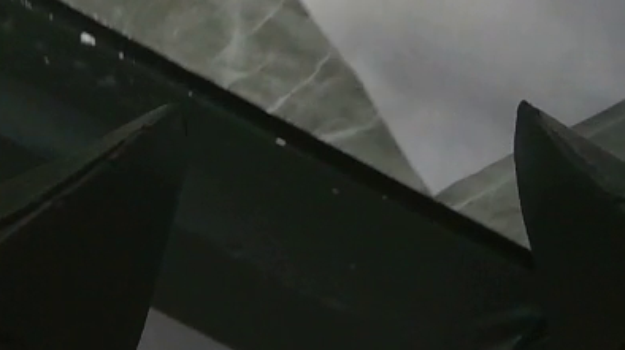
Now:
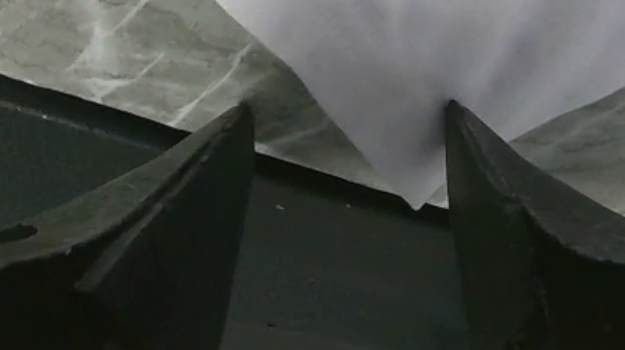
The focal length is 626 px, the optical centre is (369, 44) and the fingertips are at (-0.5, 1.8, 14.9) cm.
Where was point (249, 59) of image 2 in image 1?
[328, 65]
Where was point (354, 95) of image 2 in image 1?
[398, 100]
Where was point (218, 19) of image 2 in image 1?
[311, 35]
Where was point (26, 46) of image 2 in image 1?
[191, 42]
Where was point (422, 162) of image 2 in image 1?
[441, 162]
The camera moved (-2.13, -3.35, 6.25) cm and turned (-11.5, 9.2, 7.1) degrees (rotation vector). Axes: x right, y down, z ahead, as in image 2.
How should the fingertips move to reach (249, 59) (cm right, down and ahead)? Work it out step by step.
Same point in image 1: (328, 65)
Lens distortion: small
Corrected for the turn = (328, 65) rotated by (11.5, -9.2, -7.1) degrees = (219, -51)
Disparity in y = -51 - 59 = -110 px
Pixels from centre = -51 - 44 = -95 px
Depth = (focal length * move down - pixels from centre * move ahead) / disparity = (626 * (-3.35) - (-95) * 6.25) / (-110) = (-2097.1 - (-593.75)) / (-110) = -1503.35 / (-110) = 13.7 cm
Right of the camera = (x - centre x) * depth / focal length = (249 - 369) * 13.7 / 626 = -2.6 cm
Down from the camera = (y - centre y) * depth / focal length = (59 - 44) * 13.7 / 626 = 0.3 cm
From the fingertips = (right, down, depth) - fingertips = (-2.6, 0.3, 13.7) - (-0.5, 1.8, 14.9) = (-2.1, -1.5, -1.2) cm
Would the fingertips close on that exact spot? no
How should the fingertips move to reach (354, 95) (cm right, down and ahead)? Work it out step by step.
Same point in image 1: (398, 100)
Lens distortion: small
Corrected for the turn = (398, 100) rotated by (11.5, -9.2, -7.1) degrees = (296, -24)
Disparity in y = -24 - 95 = -119 px
Pixels from centre = -24 - 44 = -68 px
Depth = (focal length * move down - pixels from centre * move ahead) / disparity = (626 * (-3.35) - (-68) * 6.25) / (-119) = (-2097.1 - (-425)) / (-119) = -1672.1 / (-119) = 14.1 cm
Right of the camera = (x - centre x) * depth / focal length = (354 - 369) * 14.1 / 626 = -0.3 cm
Down from the camera = (y - centre y) * depth / focal length = (95 - 44) * 14.1 / 626 = 1.1 cm
From the fingertips = (right, down, depth) - fingertips = (-0.3, 1.1, 14.1) - (-0.5, 1.8, 14.9) = (0.2, -0.7, -0.8) cm
Would the fingertips close on that exact spot? maybe
